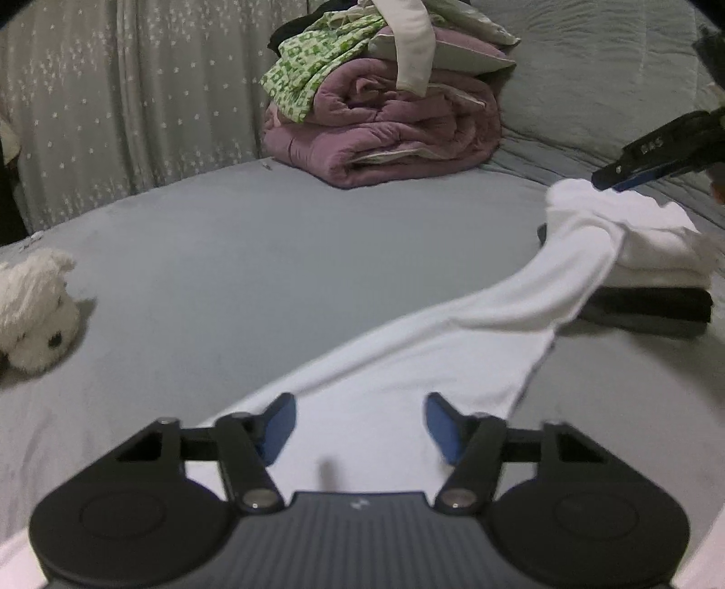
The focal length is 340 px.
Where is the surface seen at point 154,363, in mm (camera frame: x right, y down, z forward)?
(-179, 38, 257)

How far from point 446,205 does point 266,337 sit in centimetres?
40.7

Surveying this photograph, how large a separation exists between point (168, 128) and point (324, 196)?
1.606 m

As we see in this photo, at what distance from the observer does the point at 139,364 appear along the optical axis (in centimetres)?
25.4

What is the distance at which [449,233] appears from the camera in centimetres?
44.4

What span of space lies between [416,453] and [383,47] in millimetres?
753

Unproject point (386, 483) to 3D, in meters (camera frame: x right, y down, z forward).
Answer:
(0.014, 0.087, 0.164)

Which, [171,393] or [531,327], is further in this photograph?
[531,327]

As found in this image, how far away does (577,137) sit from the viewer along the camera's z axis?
0.556 m

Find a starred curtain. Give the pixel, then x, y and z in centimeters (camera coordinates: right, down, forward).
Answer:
[113,99], at (-138.8, -124.2, 122.3)

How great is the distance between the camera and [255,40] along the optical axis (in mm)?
1430

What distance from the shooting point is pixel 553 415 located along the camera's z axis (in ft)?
0.641

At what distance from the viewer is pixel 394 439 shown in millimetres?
192

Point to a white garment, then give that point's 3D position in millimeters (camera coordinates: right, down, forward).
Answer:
(408, 363), at (36, 32, 248)

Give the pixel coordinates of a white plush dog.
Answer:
(32, 317)

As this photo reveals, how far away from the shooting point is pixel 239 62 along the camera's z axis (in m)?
1.470

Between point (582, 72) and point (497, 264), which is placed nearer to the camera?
point (497, 264)

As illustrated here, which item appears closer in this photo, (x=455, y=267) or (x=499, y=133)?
(x=455, y=267)

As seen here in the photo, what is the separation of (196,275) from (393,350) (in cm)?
27.3

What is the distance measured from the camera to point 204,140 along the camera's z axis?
164.1 cm
